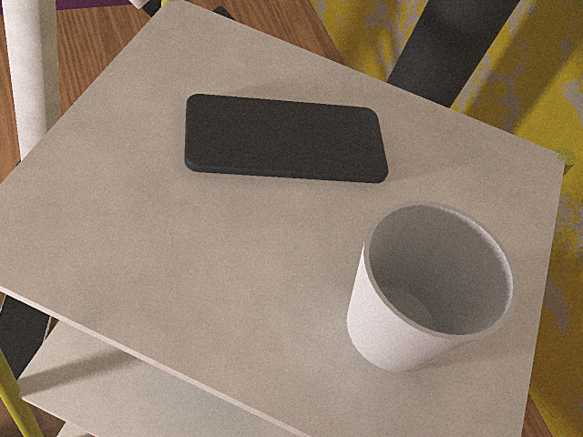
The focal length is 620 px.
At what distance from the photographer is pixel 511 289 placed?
1.123 feet

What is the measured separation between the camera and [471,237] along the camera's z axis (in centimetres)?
36.8

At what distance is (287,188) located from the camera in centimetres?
45.3

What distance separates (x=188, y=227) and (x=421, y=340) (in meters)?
0.176

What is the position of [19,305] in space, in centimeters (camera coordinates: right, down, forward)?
(-40.1, 12.9, 88.8)

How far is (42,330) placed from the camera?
87.4cm

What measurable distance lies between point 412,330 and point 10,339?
0.720 m

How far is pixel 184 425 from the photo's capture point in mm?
592

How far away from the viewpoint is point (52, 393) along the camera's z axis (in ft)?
1.911

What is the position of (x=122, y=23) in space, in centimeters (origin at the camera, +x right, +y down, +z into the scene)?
(-35.8, -41.4, 128.5)

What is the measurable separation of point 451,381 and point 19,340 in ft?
2.231

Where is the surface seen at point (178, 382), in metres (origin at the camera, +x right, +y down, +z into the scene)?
(-0.114, 0.165, 0.614)

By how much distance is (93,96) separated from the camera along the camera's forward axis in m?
0.467

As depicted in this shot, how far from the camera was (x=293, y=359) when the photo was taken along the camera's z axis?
1.243ft

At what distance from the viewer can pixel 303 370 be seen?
1.233 ft

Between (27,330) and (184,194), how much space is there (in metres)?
0.563

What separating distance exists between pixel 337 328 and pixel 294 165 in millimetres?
128

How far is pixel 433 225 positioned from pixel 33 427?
516mm
